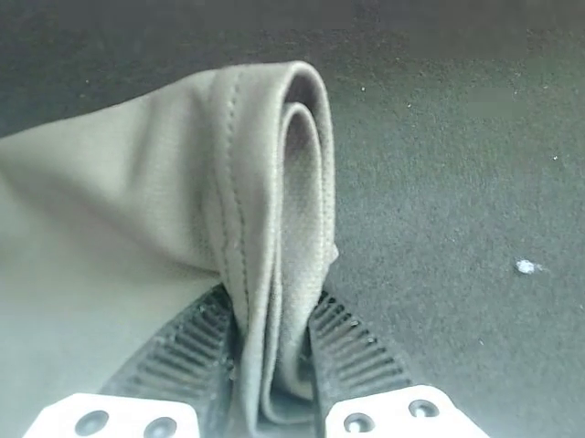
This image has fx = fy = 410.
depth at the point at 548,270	186mm
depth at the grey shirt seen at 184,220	131mm
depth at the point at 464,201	189mm
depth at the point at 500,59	215mm
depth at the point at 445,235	182mm
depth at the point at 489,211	189mm
